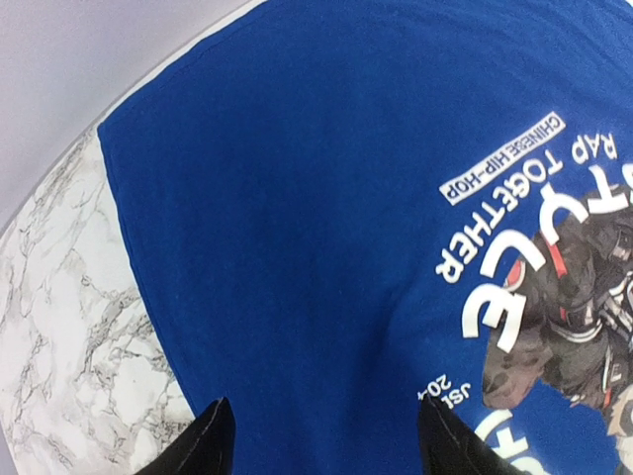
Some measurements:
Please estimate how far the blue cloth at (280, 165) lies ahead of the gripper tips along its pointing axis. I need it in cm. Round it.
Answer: around 13 centimeters
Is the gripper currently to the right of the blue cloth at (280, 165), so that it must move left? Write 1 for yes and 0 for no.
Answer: 1
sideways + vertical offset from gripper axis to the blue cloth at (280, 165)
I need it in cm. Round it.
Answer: 3 centimeters left, 5 centimeters up
